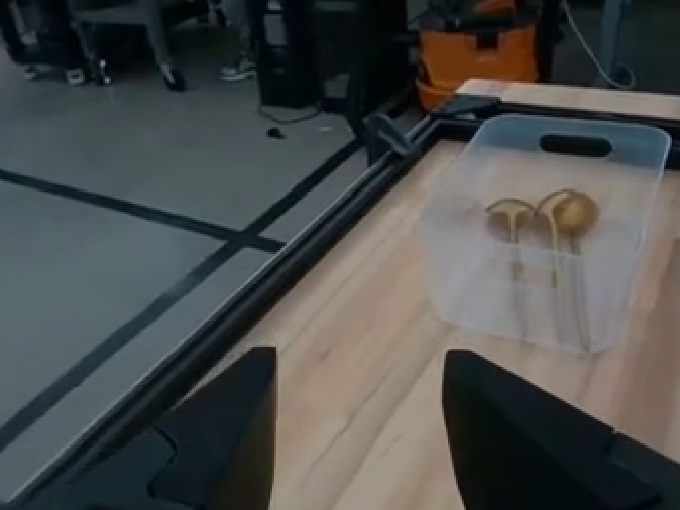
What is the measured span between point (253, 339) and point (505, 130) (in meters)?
0.278

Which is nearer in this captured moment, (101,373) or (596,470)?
(596,470)

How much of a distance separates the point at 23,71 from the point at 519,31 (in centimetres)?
326.3

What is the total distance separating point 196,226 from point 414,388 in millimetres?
1985

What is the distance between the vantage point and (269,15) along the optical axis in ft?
9.847

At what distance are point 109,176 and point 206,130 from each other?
529 mm

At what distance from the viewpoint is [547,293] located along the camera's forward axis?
420 millimetres

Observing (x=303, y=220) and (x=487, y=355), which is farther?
(x=303, y=220)

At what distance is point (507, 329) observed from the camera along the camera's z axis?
17.53 inches

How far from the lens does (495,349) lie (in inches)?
17.22

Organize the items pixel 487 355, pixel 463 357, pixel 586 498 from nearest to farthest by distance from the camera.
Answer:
pixel 586 498
pixel 463 357
pixel 487 355

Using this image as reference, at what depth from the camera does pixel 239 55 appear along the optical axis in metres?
3.907

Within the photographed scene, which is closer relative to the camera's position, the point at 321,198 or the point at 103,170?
the point at 321,198

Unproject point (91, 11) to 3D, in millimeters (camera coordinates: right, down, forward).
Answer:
(-1407, -1383, 3668)

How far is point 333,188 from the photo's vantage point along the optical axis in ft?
8.008

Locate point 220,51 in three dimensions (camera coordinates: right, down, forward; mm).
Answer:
(-739, -1260, 4046)

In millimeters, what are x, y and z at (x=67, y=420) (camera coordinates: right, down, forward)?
(-671, 408, 1568)

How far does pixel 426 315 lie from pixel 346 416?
10.9 cm

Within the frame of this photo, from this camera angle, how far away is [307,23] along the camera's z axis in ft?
9.621

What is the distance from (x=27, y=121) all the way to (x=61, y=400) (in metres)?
2.276

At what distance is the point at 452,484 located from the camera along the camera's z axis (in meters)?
0.352

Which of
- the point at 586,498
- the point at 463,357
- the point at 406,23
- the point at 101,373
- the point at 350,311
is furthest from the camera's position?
the point at 406,23

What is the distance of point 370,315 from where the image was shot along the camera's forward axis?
18.85 inches
